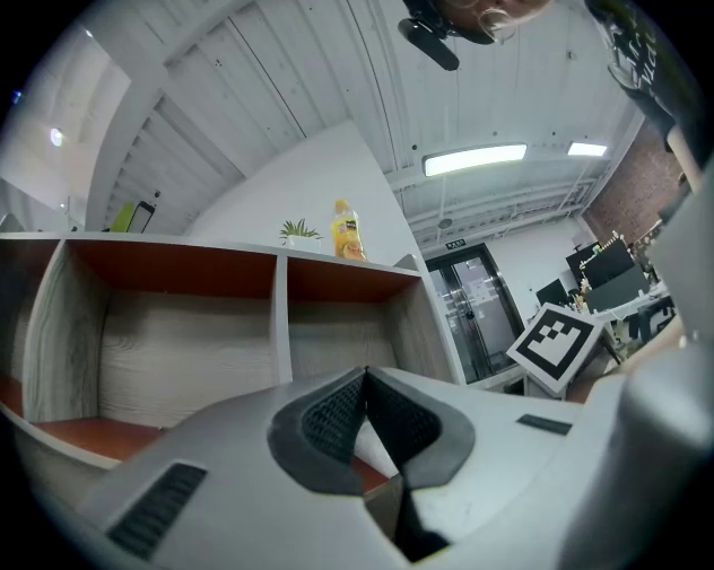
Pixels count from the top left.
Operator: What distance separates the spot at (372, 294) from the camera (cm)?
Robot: Around 34.6 cm.
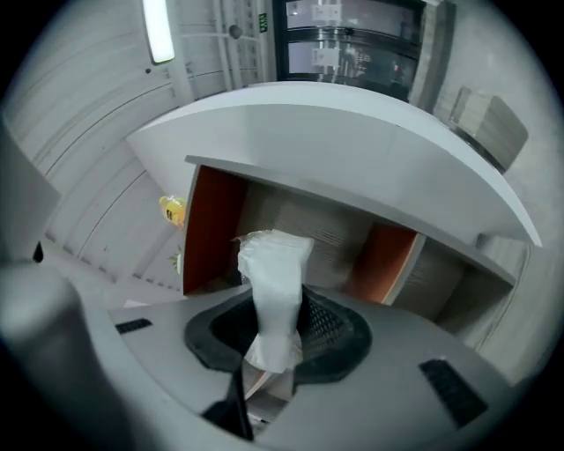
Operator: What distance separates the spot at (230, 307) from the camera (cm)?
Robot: Around 6.4 cm.
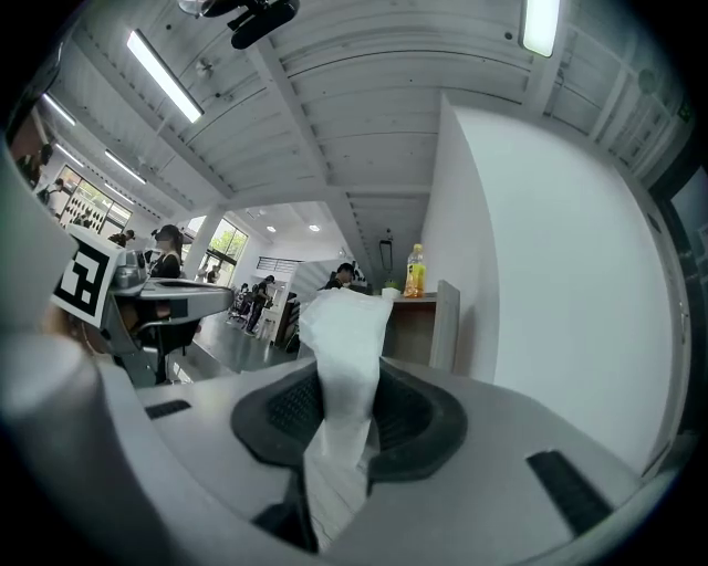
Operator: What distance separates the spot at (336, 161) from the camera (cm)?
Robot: Around 174.7 cm.
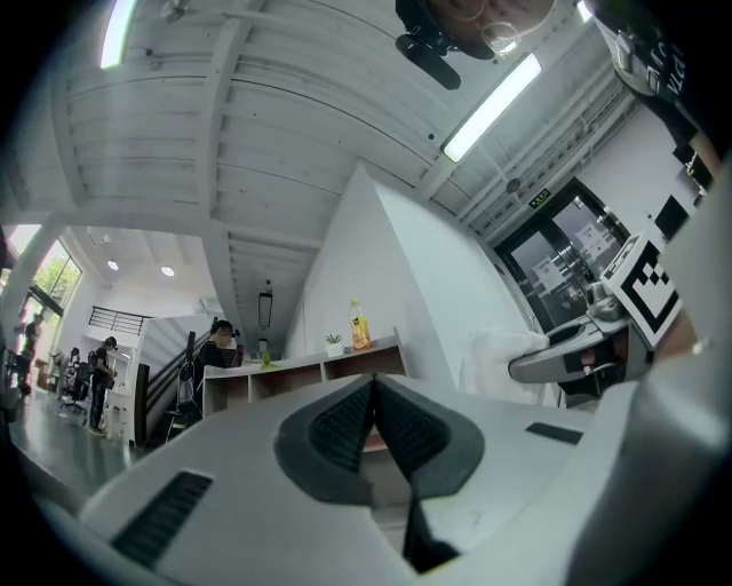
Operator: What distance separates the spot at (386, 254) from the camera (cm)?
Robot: Around 86.1 cm.
